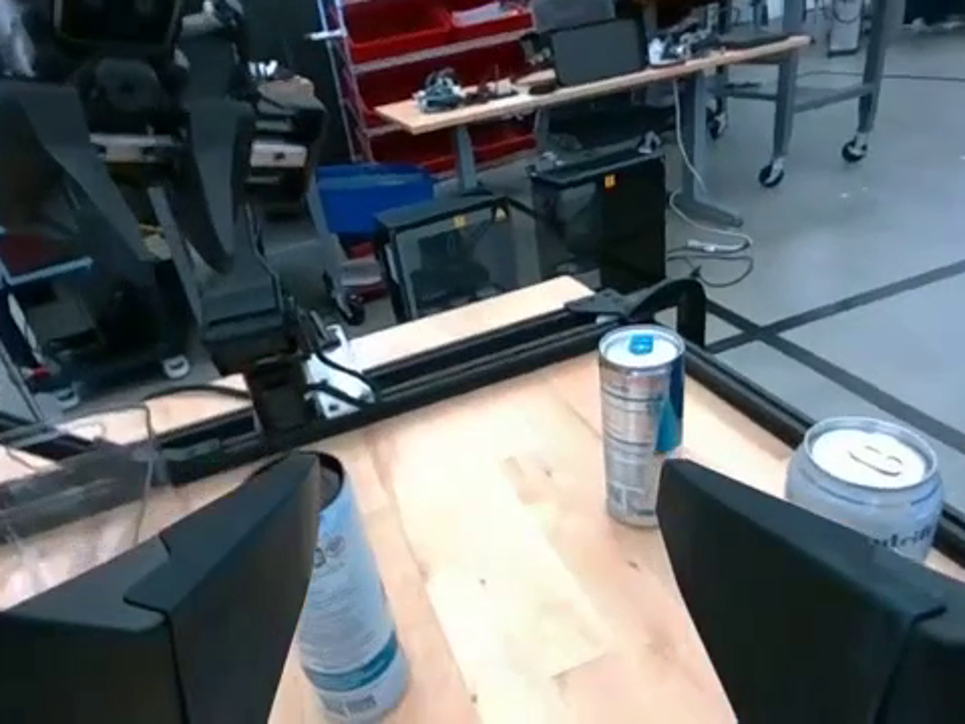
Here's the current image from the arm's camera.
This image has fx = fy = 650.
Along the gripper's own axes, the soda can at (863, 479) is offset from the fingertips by 0.191 m to the right, 0.100 m down and 0.168 m forward.
